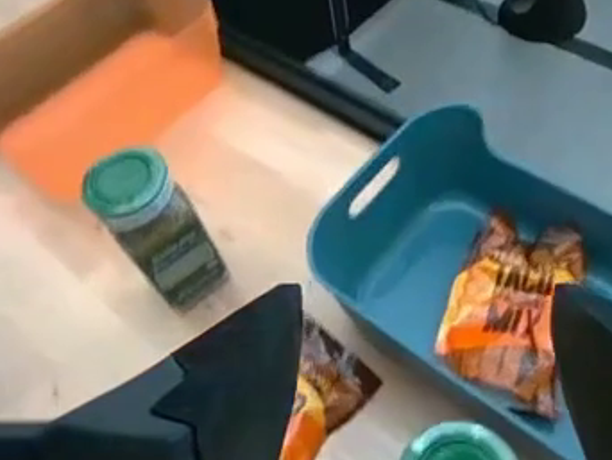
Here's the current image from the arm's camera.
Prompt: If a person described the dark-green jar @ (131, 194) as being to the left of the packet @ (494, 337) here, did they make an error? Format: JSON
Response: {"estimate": "no"}

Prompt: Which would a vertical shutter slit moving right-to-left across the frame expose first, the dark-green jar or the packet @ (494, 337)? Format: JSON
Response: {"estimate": "the packet"}

